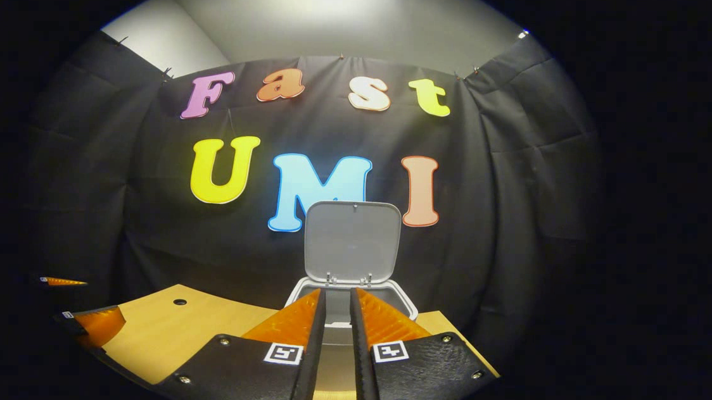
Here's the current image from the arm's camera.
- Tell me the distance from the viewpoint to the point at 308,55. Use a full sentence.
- The point at 308,55 sits 75.2 cm from the camera.
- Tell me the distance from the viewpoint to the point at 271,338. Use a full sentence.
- The point at 271,338 sits 6.7 cm from the camera.
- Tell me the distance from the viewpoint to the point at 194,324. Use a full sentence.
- The point at 194,324 sits 31.6 cm from the camera.
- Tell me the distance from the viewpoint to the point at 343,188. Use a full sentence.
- The point at 343,188 sits 67.5 cm from the camera.
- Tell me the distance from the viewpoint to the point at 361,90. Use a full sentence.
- The point at 361,90 sits 75.4 cm from the camera.
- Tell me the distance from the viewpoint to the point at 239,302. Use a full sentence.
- The point at 239,302 sits 53.5 cm from the camera.
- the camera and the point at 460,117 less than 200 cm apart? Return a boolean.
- true
